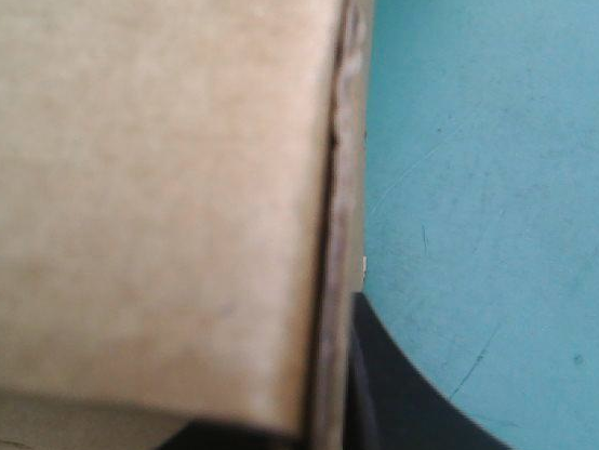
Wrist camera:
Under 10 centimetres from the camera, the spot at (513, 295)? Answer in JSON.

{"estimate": false}

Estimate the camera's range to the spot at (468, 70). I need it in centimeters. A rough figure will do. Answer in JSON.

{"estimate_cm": 26}

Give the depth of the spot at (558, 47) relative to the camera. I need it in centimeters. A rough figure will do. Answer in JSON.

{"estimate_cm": 26}

